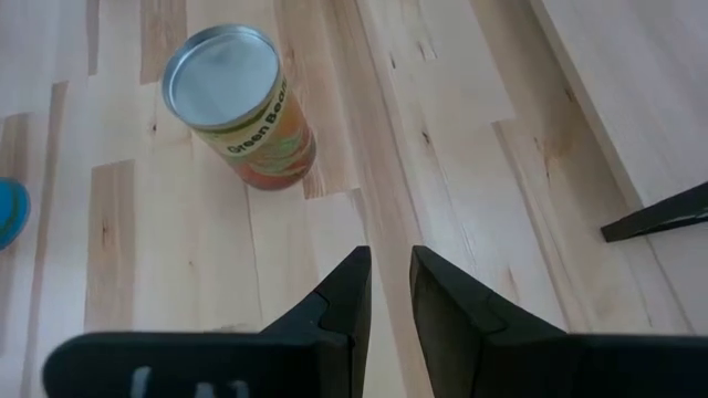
Scanning the photo from top to bottom, do you reach the blue can near [13, 192] after the orange patterned can near [227, 93]?
Yes.
If the arm slides the blue can near [13, 192] to the left in the image, does that move it toward or away from the orange patterned can near [227, 93]?
Away from.
Tap the blue can near [13, 192] on its right side, camera view. Does the blue can near [13, 192] end up closer or farther, relative to the orange patterned can near [227, 93]?
Farther.
Would a depth camera at this viewpoint give the orange patterned can near [227, 93] a lesser depth reading than the blue can near [13, 192]?
Yes.
